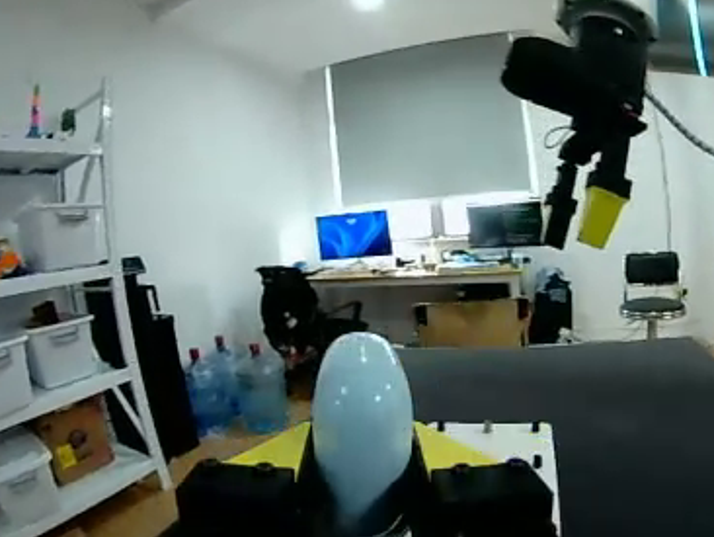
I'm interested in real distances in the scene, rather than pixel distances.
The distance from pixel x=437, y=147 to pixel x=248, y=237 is 154.1 cm.
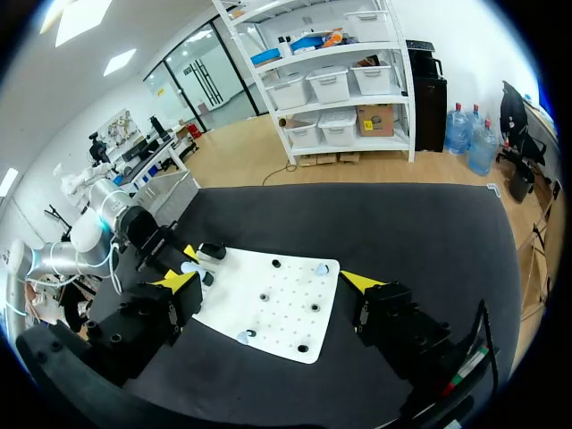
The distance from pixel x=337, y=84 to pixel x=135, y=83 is 471.4 cm.
